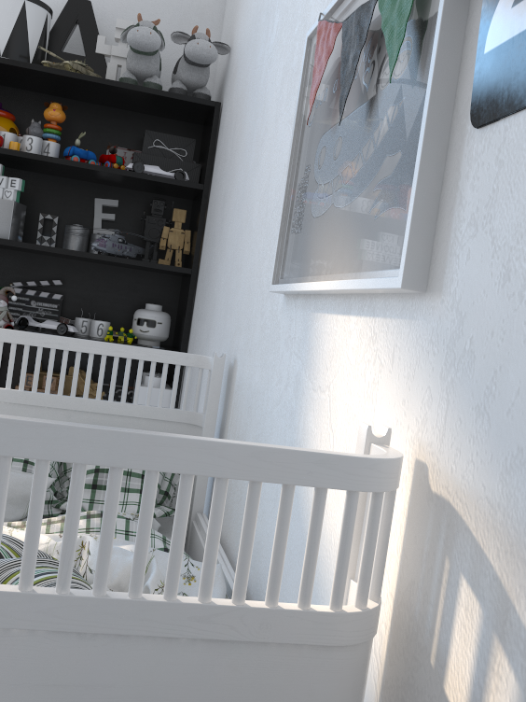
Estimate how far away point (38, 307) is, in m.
3.096
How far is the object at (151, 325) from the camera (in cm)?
311.8
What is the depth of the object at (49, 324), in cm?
299.2
